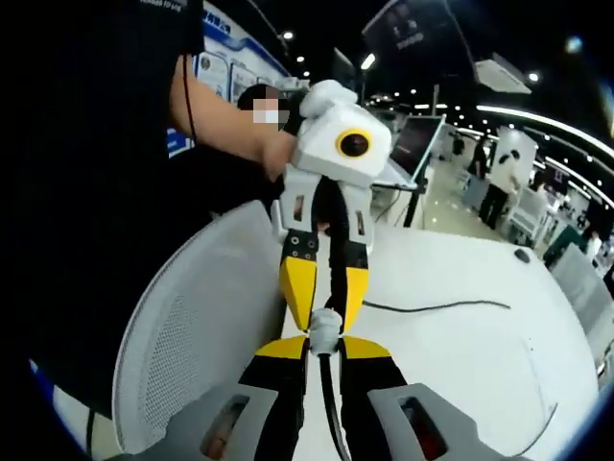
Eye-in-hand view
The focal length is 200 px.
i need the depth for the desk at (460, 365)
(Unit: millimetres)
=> Around 245 mm.
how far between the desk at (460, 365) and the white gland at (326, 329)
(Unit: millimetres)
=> Around 339 mm.
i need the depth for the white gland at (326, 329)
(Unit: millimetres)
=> Around 113 mm.
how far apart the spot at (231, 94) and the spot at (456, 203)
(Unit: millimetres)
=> Around 4113 mm.
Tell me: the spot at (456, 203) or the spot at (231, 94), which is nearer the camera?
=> The spot at (231, 94).
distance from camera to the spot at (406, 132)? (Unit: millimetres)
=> Around 685 mm.
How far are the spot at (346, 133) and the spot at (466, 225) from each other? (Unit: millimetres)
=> Around 3339 mm.
